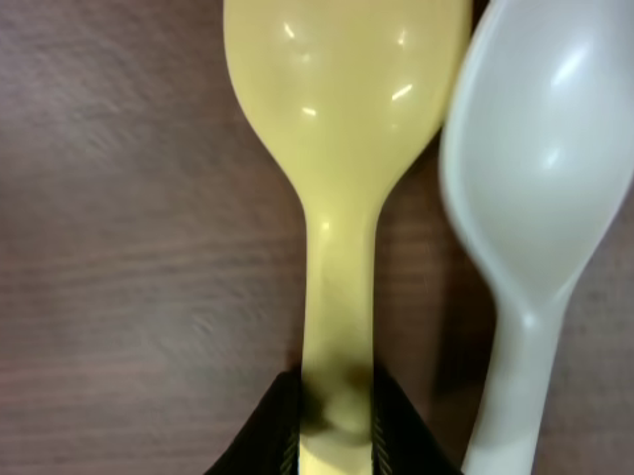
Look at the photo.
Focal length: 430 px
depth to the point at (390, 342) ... 9.0 cm
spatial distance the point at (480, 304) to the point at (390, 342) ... 2.0 cm
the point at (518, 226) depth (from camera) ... 7.2 cm
